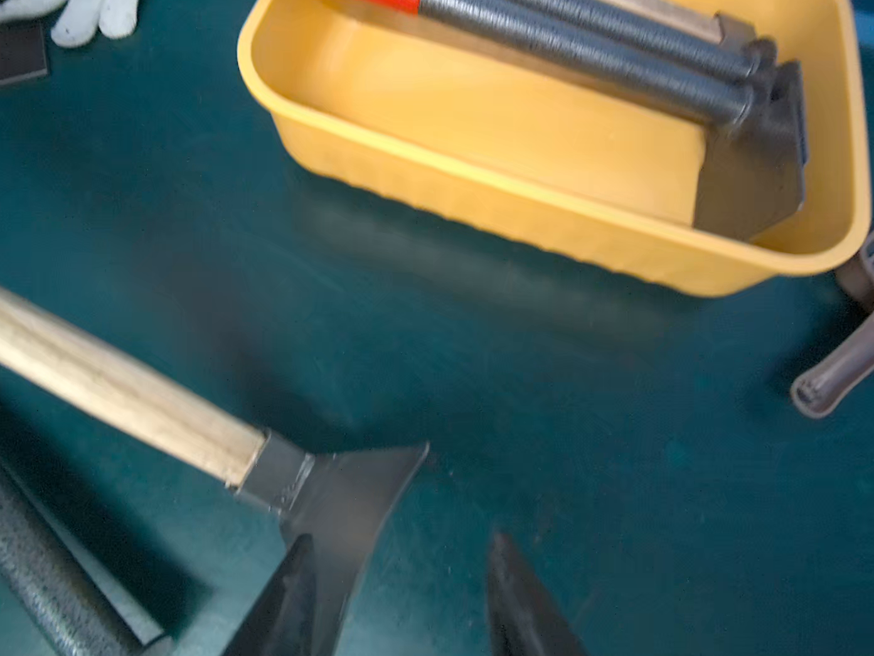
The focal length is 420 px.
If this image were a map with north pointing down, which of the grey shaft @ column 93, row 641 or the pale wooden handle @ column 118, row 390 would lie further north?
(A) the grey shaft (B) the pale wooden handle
A
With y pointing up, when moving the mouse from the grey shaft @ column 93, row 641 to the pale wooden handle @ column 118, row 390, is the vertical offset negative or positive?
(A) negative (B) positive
B
